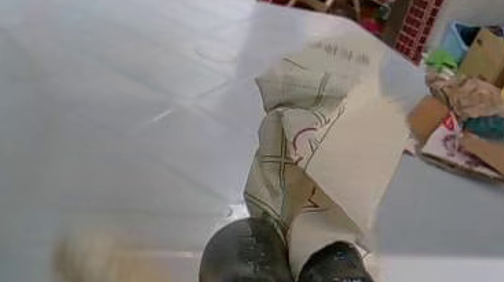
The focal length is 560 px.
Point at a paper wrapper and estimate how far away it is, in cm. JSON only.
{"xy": [333, 135], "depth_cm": 10.5}
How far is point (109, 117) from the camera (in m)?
0.453
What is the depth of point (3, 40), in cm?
55.2
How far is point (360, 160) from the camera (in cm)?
10.6
